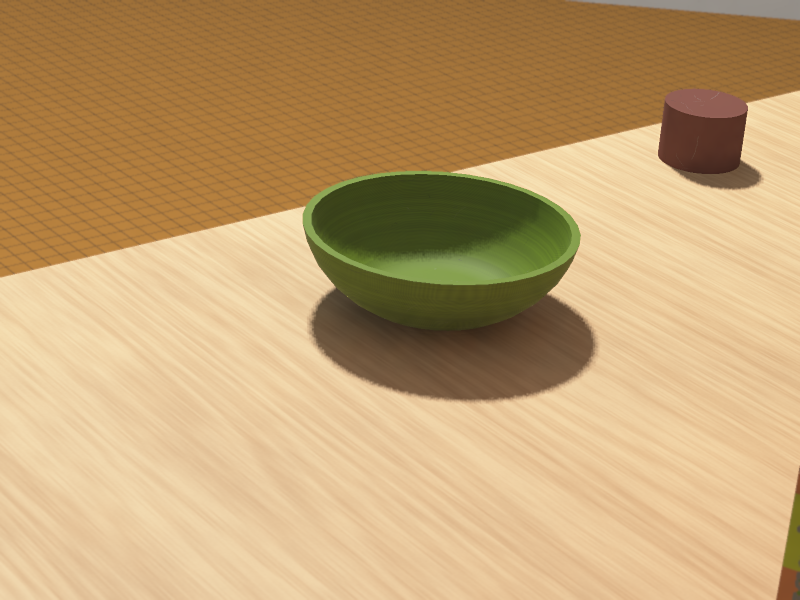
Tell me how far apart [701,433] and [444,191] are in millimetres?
150

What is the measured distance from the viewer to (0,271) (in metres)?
2.466

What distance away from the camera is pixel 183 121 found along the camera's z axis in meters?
2.960

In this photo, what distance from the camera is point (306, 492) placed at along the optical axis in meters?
0.578

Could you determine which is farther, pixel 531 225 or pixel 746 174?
pixel 746 174

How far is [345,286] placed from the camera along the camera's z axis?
2.166ft

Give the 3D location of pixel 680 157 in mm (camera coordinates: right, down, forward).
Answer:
(115, -58, 821)

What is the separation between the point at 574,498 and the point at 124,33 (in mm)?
2804

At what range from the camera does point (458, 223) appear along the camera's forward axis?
72.3 centimetres

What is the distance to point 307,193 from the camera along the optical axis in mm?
2747

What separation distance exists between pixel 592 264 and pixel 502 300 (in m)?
0.092

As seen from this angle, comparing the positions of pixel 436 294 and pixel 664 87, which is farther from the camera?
pixel 664 87

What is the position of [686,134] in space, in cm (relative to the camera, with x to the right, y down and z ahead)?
(11.6, -6.7, 81.5)

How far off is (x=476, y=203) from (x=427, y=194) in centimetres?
1.8

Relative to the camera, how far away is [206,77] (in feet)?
10.287

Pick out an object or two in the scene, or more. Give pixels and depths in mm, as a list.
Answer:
- bowl [439,246]: 720 mm

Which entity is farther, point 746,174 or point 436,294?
point 746,174

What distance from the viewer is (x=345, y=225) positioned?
0.707 m
